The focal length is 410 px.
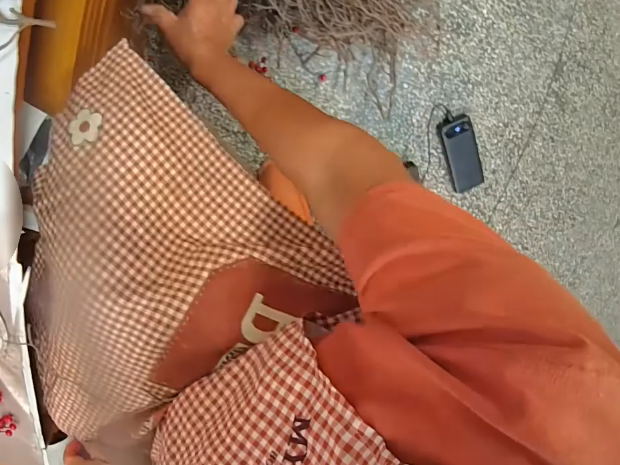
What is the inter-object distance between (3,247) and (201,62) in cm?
28.0

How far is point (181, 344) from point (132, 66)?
11.36 inches

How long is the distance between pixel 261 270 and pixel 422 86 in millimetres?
550

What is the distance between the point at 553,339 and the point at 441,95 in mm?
699

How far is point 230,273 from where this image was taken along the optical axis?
0.361 meters

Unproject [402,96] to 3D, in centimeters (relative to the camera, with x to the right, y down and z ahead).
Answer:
(18.3, -25.3, 74.3)

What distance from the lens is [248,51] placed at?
0.670 m

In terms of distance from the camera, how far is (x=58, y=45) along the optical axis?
0.374 meters

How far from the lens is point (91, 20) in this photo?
0.392 metres

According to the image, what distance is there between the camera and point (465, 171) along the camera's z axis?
30.91 inches

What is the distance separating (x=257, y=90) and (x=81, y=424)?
452 millimetres

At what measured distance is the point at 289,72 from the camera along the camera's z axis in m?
0.698

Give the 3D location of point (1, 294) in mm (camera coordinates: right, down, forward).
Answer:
(-285, 68, 304)

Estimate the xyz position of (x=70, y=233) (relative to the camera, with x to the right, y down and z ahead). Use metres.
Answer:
(-0.217, 0.005, 0.330)

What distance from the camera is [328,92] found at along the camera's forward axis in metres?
0.723

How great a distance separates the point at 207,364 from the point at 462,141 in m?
0.636

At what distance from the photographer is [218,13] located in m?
0.421

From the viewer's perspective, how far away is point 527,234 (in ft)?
3.082
